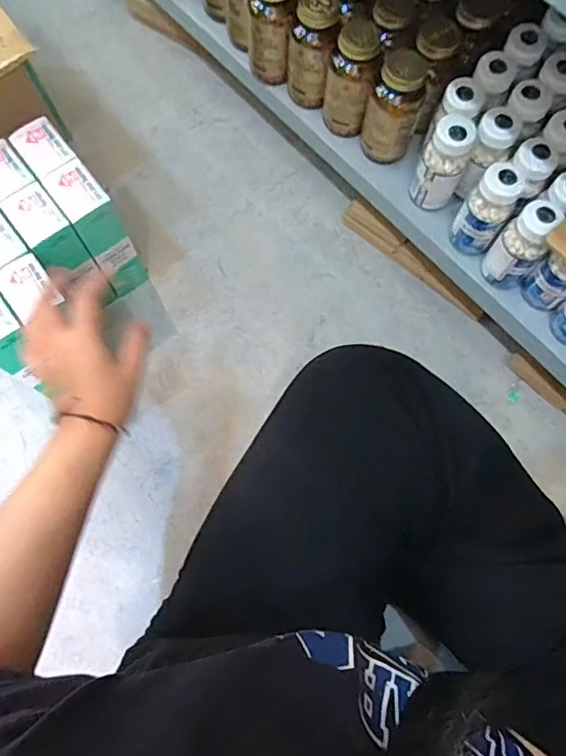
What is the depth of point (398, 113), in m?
0.543
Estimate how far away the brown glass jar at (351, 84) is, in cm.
58.4
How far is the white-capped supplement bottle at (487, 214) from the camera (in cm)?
54.7
